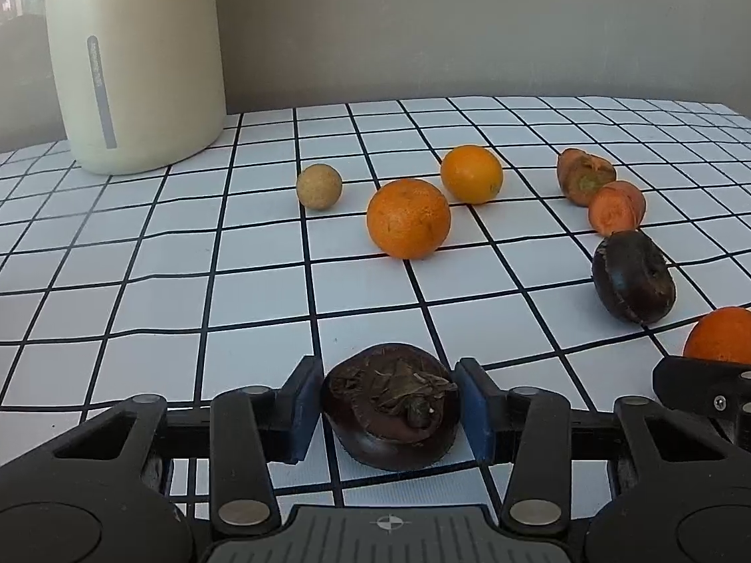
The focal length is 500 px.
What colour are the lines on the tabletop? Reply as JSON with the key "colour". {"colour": "black"}
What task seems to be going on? The gripper seems to be picking up a dark, round fruit-like item from the table.
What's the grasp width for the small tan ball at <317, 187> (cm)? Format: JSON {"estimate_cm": 2.5}
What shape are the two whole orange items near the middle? Round, roughly spherical
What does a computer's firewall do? Filters network traffic
